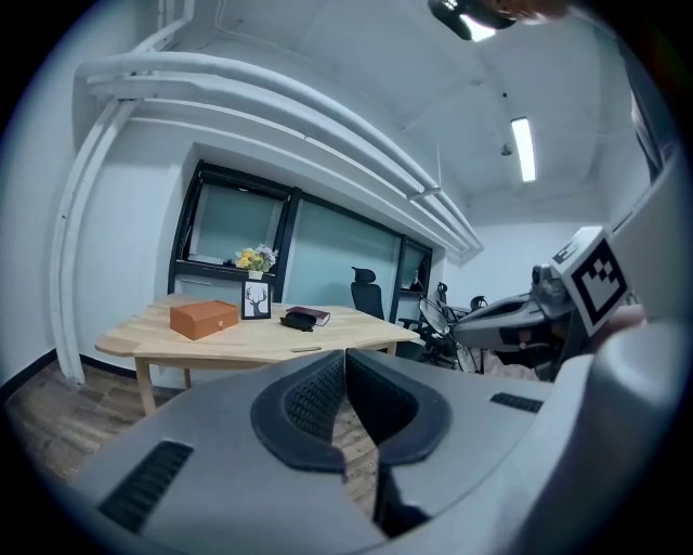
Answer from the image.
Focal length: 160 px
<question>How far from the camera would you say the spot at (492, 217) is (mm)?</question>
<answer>2723 millimetres, roughly.</answer>
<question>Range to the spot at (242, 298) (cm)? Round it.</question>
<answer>That's 71 centimetres.</answer>
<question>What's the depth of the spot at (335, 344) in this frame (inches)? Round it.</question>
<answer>Its depth is about 25 inches.</answer>
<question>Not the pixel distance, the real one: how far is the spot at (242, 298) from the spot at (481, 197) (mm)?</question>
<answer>Just about 4626 millimetres.</answer>
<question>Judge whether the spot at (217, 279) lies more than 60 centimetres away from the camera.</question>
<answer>Yes.</answer>
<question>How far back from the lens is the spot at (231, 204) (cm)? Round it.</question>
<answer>About 123 centimetres from the camera.</answer>
